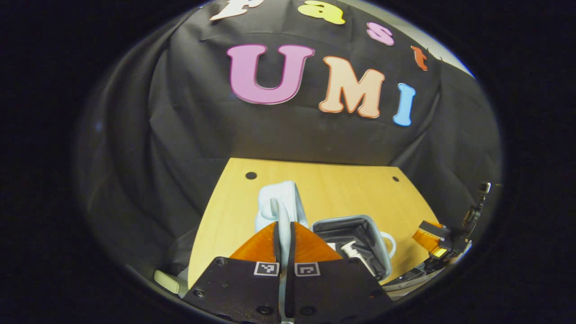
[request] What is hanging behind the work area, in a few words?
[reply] Black fabric with colourful letters
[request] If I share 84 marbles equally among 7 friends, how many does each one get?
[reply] Each friend gets 12 marbles.
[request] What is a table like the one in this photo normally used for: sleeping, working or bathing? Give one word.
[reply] Working
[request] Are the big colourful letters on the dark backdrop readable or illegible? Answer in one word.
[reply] Readable
[request] What distance separates the spot at <352, 251> from the camera? Answer in metres.
[reply] 0.335 m
[request] Distance from point <185, 191> to the table at <342, 189>? Answer in metres.
[reply] 0.870 m
